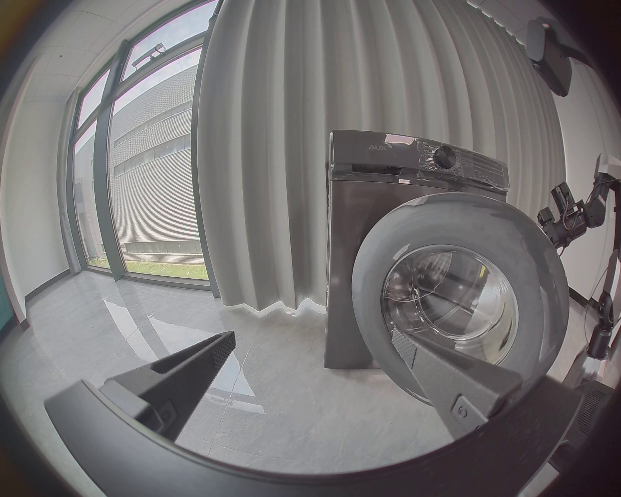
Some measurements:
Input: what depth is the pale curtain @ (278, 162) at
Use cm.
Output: 73.3 cm
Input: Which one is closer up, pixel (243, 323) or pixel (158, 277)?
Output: pixel (243, 323)
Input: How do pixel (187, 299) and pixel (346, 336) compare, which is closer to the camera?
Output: pixel (346, 336)
